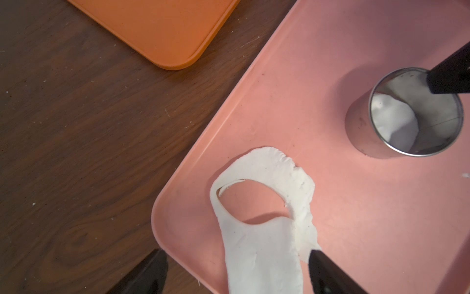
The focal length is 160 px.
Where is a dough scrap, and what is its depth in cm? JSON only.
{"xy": [262, 203], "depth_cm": 16.4}
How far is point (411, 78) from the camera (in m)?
0.14
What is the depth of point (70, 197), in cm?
16.9
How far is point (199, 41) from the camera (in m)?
0.18
